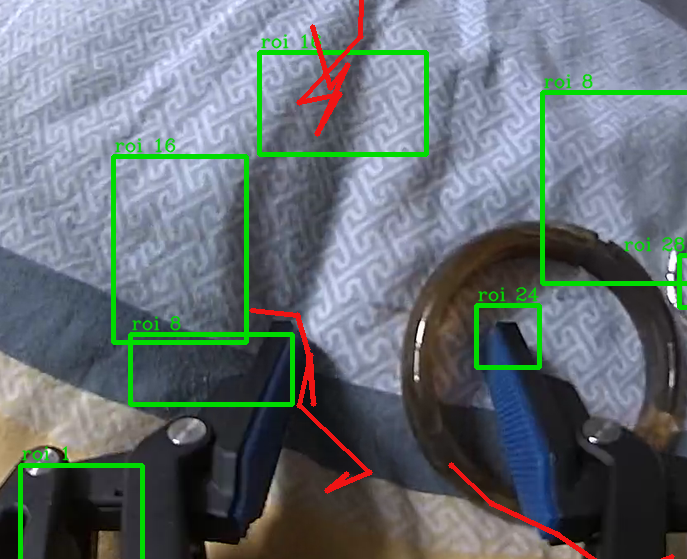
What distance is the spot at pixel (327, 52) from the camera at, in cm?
13.4
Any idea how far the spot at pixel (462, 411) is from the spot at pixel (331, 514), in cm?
3.7
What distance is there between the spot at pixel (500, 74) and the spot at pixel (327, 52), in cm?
5.3
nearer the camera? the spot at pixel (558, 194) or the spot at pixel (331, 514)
spot at pixel (331, 514)
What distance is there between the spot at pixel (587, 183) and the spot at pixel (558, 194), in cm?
1.2
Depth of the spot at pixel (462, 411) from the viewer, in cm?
10.9
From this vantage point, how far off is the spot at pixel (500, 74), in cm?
14.0
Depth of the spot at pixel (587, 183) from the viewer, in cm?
13.1
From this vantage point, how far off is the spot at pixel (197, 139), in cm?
12.0
